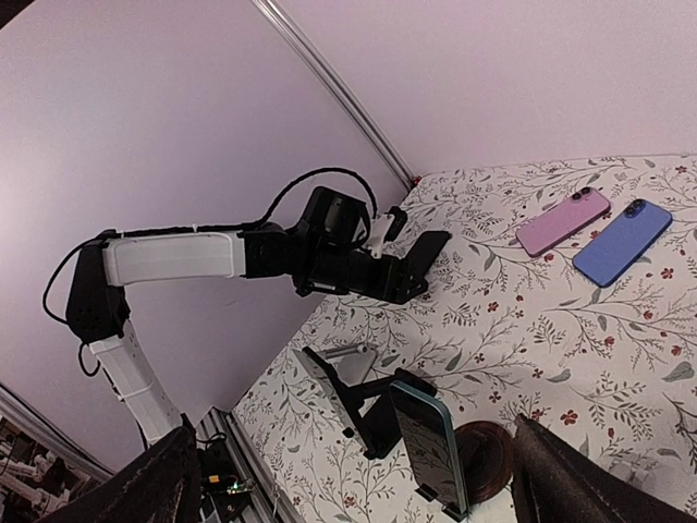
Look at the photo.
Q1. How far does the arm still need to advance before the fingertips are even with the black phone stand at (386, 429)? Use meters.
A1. Approximately 0.241m.

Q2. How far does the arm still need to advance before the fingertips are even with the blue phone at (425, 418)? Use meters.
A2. Approximately 0.134m.

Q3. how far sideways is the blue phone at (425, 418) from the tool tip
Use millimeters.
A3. 60mm right.

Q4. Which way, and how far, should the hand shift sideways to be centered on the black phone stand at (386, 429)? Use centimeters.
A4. 4.5cm right.

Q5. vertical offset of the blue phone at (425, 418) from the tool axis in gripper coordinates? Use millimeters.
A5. 147mm down.

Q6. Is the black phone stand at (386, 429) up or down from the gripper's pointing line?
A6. Down.

